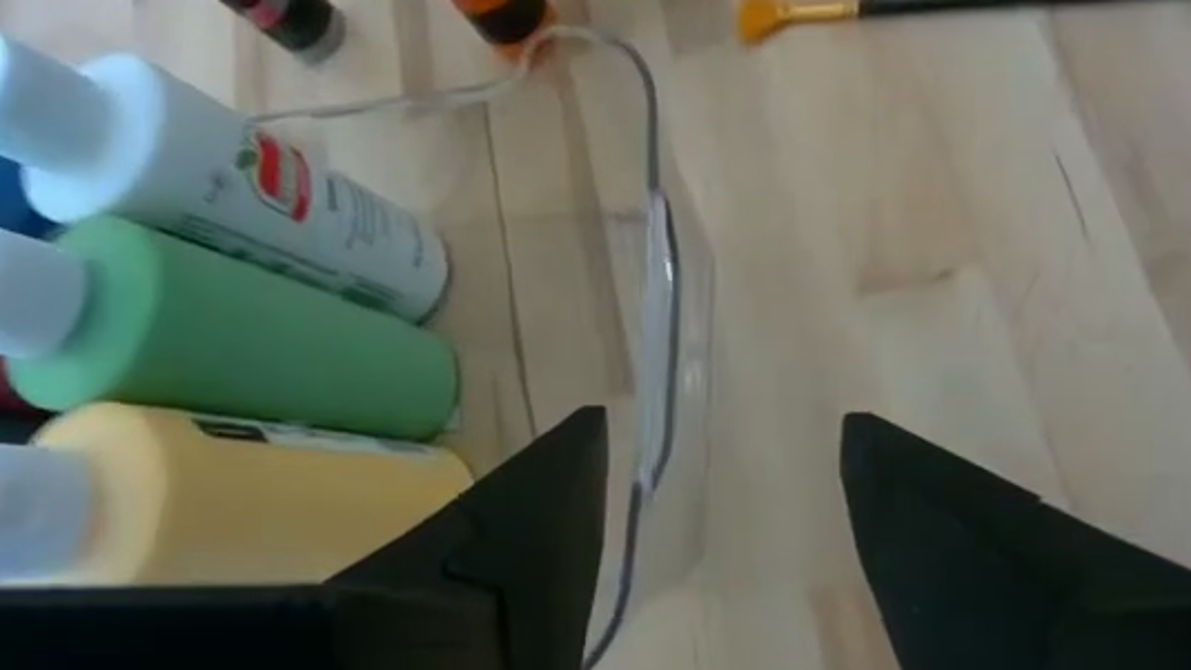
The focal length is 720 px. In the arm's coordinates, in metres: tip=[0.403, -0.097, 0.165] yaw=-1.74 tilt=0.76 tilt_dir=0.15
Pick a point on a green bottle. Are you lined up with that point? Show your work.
Green bottle: at (123, 317)
Spot straight below the gripper: (816, 521)
Error right in the image ~ -0.149 m
Error up in the image ~ 0.040 m
Image right, in the arm's axes = (cos(yaw), sin(yaw)) = (cos(-1.74), sin(-1.74)) = (-0.168, -0.986)
Image up, in the arm's axes = (-sin(yaw), cos(yaw)) = (0.986, -0.168)
Move = error right * image right + error up * image up = -0.149 * (-0.168, -0.986) + 0.040 * (0.986, -0.168) = (0.064, 0.140) m
New position = tip + move = (0.403, -0.097) + (0.064, 0.140) = (0.467, 0.043) m
Length of the move = sqrt(0.064**2 + 0.140**2) = 0.154 m
Lined up (within 0.02 m)? 0.154 >= 0.02, so no
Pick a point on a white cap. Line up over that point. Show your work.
White cap: at (14, 277)
Spot straight below the gripper: (816, 521)
Error right in the image ~ -0.161 m
Error up in the image ~ 0.045 m
Image right, in the arm's axes = (cos(yaw), sin(yaw)) = (cos(-1.74), sin(-1.74)) = (-0.168, -0.986)
Image up, in the arm's axes = (-sin(yaw), cos(yaw)) = (0.986, -0.168)
Move = error right * image right + error up * image up = -0.161 * (-0.168, -0.986) + 0.045 * (0.986, -0.168) = (0.071, 0.151) m
New position = tip + move = (0.403, -0.097) + (0.071, 0.151) = (0.474, 0.054) m
Length of the move = sqrt(0.071**2 + 0.151**2) = 0.167 m
Lined up before the move (within 0.02 m)? 0.167 >= 0.02, so no
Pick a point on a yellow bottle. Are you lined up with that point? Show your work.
Yellow bottle: at (148, 497)
Spot straight below the gripper: (816, 521)
Error right in the image ~ -0.136 m
Error up in the image ~ -0.003 m
Image right, in the arm's axes = (cos(yaw), sin(yaw)) = (cos(-1.74), sin(-1.74)) = (-0.168, -0.986)
Image up, in the arm's axes = (-sin(yaw), cos(yaw)) = (0.986, -0.168)
Move = error right * image right + error up * image up = -0.136 * (-0.168, -0.986) + (-0.003) * (0.986, -0.168) = (0.020, 0.135) m
New position = tip + move = (0.403, -0.097) + (0.020, 0.135) = (0.423, 0.038) m
Length of the move = sqrt(0.020**2 + 0.135**2) = 0.136 m
Lined up (within 0.02 m)? 0.136 >= 0.02, so no
